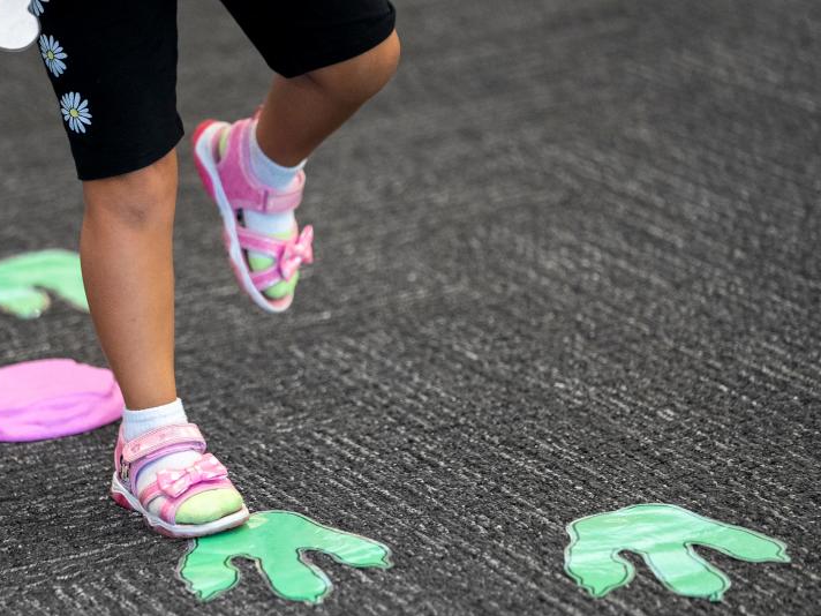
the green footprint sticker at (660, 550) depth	1.49 m.
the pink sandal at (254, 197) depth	1.69 m.
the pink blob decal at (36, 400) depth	1.72 m.
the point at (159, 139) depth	1.50 m.
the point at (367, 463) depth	1.63 m.
